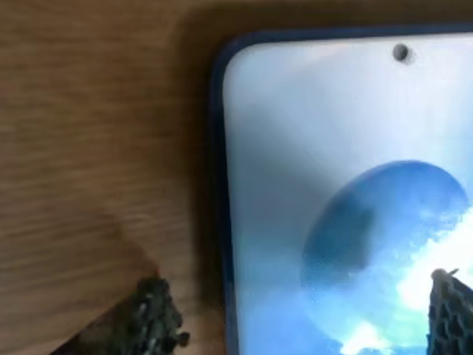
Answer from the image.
Needed: the hand-frame displacement taking the fingertips to the phone at x=372, y=118. I need it in centimeters.
right by 1.4, then up by 3.5, then forward by 1.1
